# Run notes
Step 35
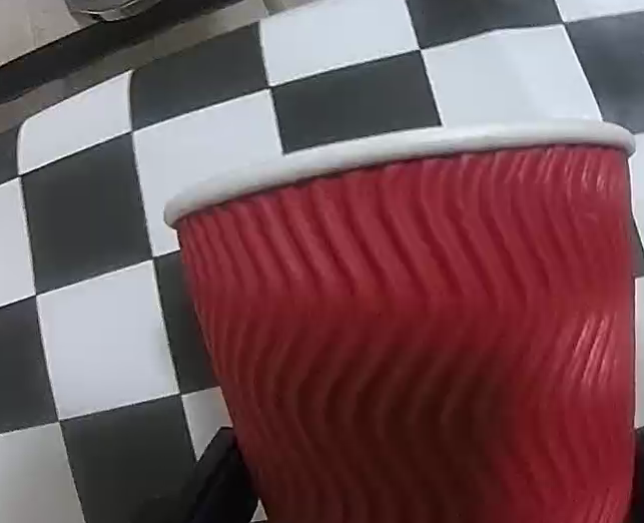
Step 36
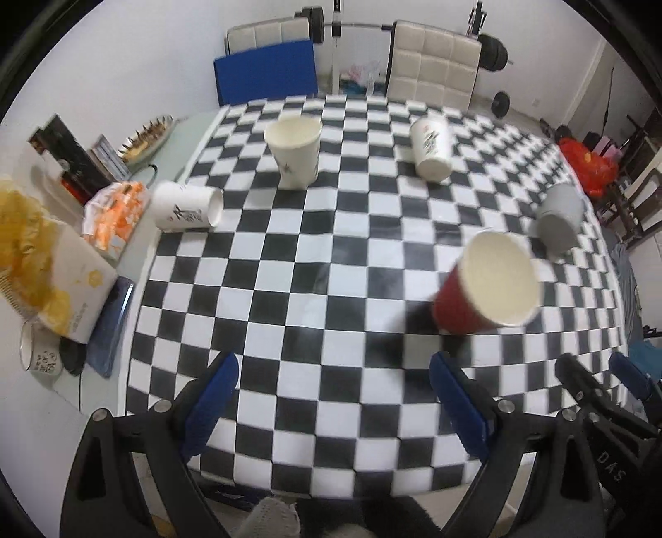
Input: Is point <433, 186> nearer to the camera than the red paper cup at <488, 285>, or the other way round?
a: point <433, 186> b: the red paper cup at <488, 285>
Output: b
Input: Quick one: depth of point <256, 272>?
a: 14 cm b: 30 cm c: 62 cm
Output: b
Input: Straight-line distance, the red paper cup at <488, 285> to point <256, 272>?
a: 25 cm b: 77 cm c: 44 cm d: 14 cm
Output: a
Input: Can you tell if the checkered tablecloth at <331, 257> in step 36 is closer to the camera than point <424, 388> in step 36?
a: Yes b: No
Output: b
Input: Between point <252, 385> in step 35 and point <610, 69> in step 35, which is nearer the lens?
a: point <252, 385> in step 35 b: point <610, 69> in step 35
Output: a
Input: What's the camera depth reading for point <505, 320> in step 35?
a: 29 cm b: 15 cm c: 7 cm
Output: c
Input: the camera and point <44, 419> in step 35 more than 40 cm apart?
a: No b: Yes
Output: a
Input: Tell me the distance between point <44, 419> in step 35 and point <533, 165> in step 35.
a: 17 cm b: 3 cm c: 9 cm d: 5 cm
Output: a
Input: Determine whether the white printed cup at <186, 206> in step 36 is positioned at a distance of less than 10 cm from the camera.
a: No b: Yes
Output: a
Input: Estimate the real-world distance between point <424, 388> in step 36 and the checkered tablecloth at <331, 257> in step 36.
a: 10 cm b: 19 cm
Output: b
